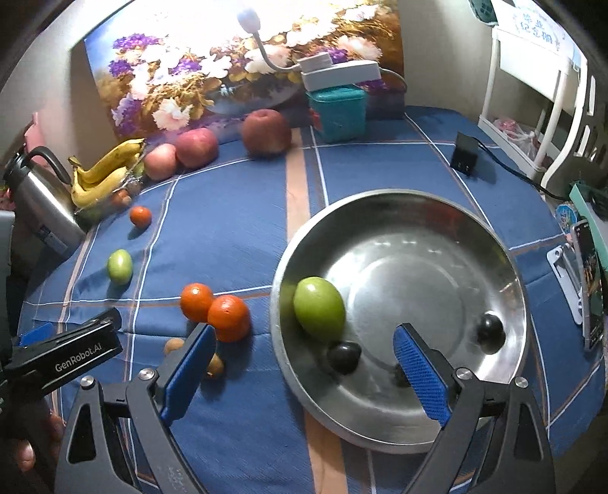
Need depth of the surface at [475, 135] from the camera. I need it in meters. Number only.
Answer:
0.326
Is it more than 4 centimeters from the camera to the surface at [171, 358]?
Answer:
Yes
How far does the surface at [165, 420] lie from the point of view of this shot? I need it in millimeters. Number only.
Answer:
52
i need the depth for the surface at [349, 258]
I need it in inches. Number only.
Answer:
8.7
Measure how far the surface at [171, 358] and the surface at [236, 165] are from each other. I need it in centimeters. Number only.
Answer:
32.2
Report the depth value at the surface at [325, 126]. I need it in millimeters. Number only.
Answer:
311
